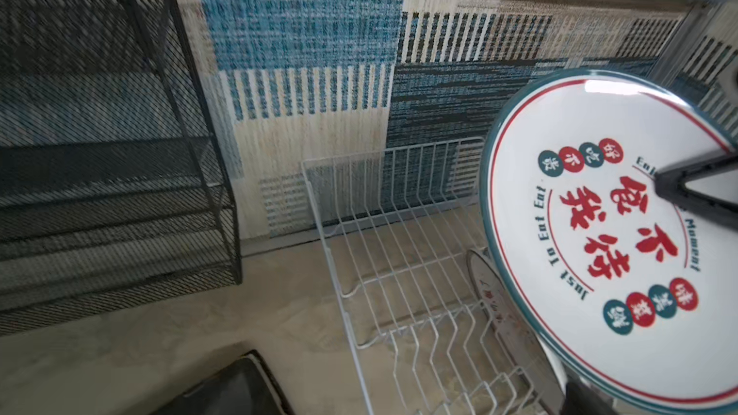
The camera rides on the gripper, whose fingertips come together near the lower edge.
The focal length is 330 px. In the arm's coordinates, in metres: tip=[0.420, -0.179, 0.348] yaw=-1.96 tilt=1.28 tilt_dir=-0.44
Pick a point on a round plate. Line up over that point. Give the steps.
Round plate: pixel (712, 351)
Where the gripper would land: below the image
Offset right in the image ≈ 0.180 m
Offset up in the image ≈ 0.046 m
Image right, in the arm's axes = (cos(yaw), sin(yaw)) = (cos(-1.96), sin(-1.96)) = (-0.379, -0.925)
Image up, in the arm's axes = (-sin(yaw), cos(yaw)) = (0.925, -0.379)
Move = offset right × image right + offset up × image up = 0.180 × (-0.379, -0.925) + 0.046 × (0.925, -0.379) = (-0.026, -0.184) m
Target = tip + move = (0.420, -0.179) + (-0.026, -0.184) = (0.394, -0.363) m
Length of the move = √((-0.026)² + (-0.184)²) = 0.186 m
Lined up before the move (within 0.02 m)? 0.186 ≥ 0.02, so no
